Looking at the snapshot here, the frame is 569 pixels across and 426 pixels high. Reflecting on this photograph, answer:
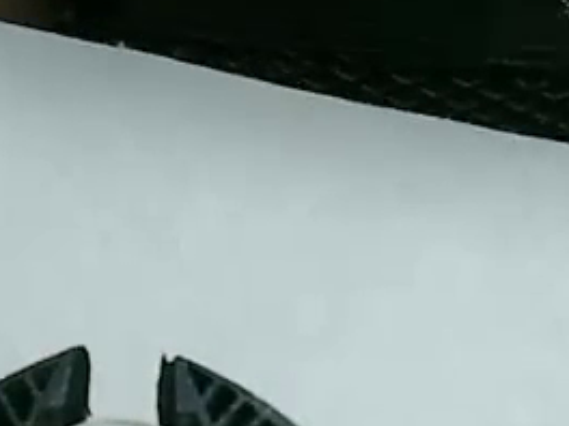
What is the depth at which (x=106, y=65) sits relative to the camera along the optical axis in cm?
44.5

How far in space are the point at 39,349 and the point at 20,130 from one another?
12.3 centimetres

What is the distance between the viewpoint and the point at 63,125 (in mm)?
410

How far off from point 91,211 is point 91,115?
62 millimetres

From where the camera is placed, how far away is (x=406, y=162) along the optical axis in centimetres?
41.8

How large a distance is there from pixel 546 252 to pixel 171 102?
0.550 ft

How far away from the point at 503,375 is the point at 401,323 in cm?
3.8

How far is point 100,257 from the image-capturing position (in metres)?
0.354

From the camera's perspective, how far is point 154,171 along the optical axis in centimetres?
39.4

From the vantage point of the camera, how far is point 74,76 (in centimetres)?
43.6

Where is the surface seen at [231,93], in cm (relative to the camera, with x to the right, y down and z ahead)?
(-2.4, -5.4, 44.1)

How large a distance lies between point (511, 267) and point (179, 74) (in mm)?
171

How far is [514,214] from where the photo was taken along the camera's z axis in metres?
0.403

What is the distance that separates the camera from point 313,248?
0.373 metres

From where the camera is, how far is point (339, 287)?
0.358m

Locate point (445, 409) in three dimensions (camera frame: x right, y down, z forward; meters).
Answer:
(0.052, 0.064, 0.323)

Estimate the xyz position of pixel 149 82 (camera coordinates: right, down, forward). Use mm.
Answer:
(-61, -59, 439)
